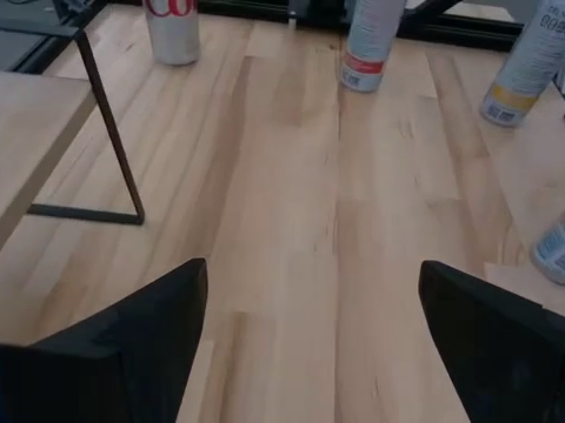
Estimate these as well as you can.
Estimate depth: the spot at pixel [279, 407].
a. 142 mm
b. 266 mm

b

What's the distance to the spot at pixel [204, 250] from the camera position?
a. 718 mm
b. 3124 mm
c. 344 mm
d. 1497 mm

c

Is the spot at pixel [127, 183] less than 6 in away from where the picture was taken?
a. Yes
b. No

b

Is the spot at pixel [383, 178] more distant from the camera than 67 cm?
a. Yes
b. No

b

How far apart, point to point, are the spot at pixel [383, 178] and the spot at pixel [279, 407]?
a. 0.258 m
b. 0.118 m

a

